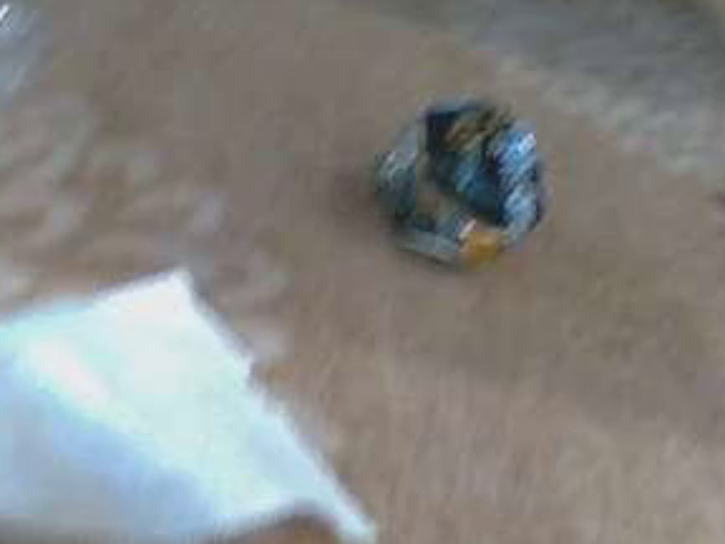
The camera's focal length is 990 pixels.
So how far is pixel column 341, row 436 from the paper located at column 44, row 416, in mm? Number only. 140
I'd like to know the distance between pixel column 104, row 245 and pixel column 610, row 117. Measure in mm. Number only. 465
Depth-wise, which is further back, the paper located at column 44, row 416 or pixel column 653, row 515? pixel column 653, row 515
Give the depth of pixel column 104, row 245 relative to the camera. Measure in mm. Number only. 438
Estimate the distance between the camera and pixel column 207, row 245. Measure in mm. Number only. 465
which of pixel column 610, row 117 and pixel column 341, row 436 does the camera see from farther away pixel column 610, row 117
how far is it pixel column 653, row 515 to pixel column 421, row 477
Measure in mm. Number only. 108
